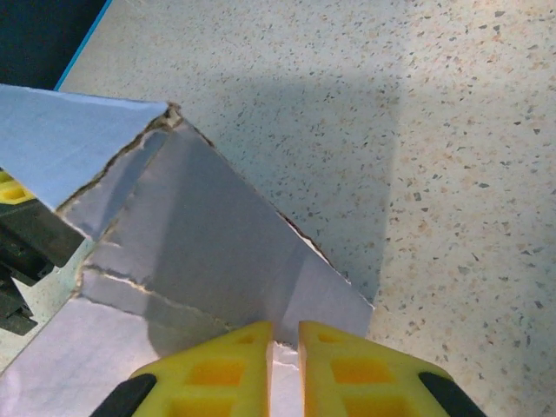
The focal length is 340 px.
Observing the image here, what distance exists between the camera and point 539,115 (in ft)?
0.483

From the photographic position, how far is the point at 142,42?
427 mm

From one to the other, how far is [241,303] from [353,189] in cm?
11.7

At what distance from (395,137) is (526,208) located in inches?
2.79

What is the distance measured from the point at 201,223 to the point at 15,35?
0.694 meters

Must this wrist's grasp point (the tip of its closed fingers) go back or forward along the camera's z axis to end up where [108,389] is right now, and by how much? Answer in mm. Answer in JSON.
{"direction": "back", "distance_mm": 19}

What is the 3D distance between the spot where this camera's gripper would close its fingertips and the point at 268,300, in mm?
11

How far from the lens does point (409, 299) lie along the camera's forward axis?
15.1 centimetres

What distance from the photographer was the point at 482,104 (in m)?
0.162

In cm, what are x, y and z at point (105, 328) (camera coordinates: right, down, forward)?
(-3.4, 2.3, 6.6)

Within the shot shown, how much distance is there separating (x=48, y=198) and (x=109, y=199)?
0.012 metres

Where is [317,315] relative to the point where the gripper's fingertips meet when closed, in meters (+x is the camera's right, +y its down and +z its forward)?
(0.012, 0.001, 0.024)

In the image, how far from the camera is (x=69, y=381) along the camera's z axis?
0.070 m

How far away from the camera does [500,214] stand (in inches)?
5.60

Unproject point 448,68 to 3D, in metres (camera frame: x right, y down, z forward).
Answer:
(0.090, -0.076, 0.179)

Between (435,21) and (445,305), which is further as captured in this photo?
(435,21)

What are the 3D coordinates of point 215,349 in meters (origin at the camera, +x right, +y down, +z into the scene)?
(-0.014, 0.030, 0.073)

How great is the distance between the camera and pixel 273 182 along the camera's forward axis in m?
0.220

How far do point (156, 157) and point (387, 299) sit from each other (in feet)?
0.420

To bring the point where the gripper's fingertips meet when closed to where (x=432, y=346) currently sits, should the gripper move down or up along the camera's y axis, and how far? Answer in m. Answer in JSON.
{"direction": "down", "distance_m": 0.021}

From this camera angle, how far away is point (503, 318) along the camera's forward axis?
13.0 centimetres

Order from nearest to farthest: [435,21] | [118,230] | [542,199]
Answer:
1. [118,230]
2. [542,199]
3. [435,21]

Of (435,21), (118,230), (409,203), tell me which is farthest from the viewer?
(435,21)

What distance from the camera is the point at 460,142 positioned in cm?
16.3

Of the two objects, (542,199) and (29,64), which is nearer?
(542,199)

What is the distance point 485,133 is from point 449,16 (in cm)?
8.1
